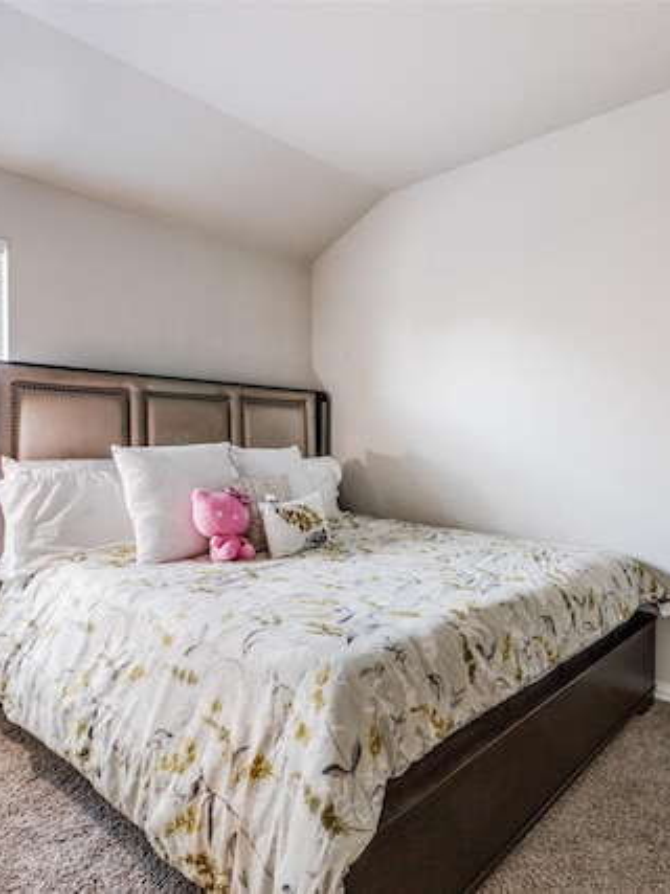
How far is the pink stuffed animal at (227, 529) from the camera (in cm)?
230.1
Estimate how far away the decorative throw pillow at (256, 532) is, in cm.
256.1
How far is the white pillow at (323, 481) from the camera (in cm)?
334.3
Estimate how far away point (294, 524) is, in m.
2.41
